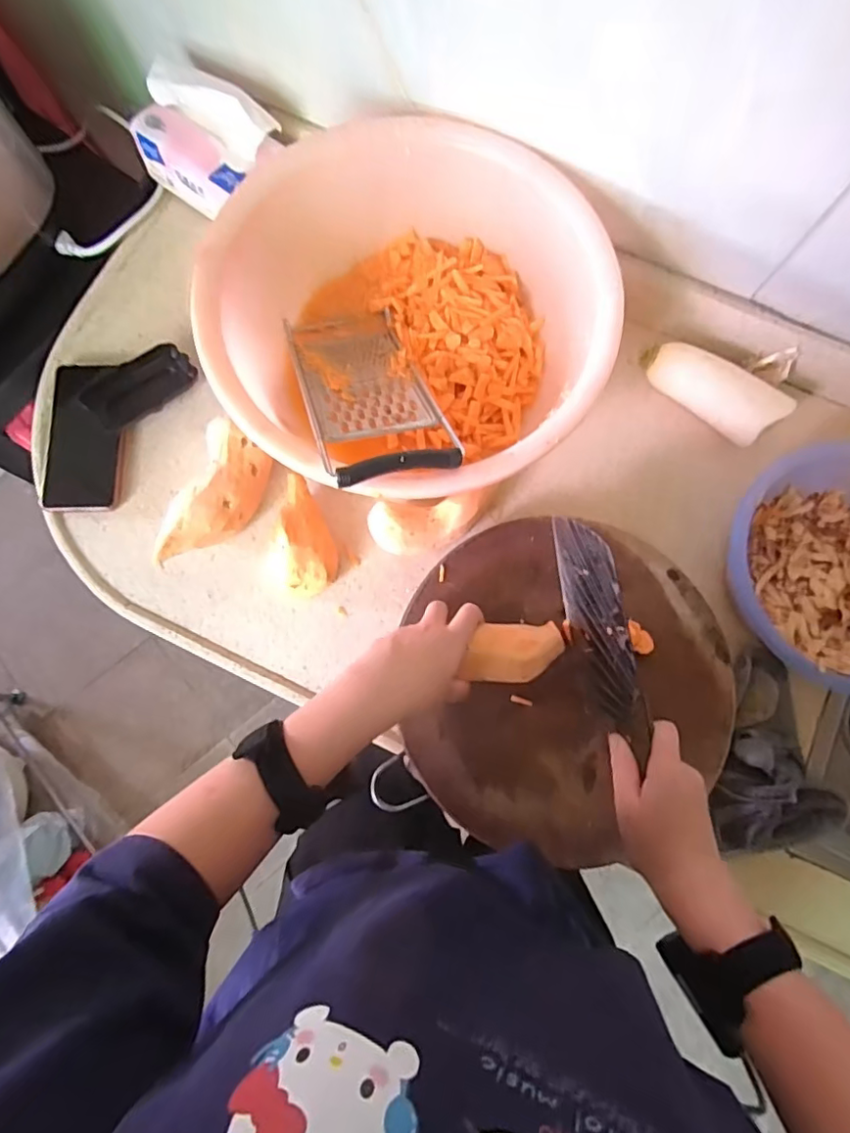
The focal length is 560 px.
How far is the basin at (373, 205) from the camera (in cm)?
53.9
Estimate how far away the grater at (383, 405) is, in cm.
52.1
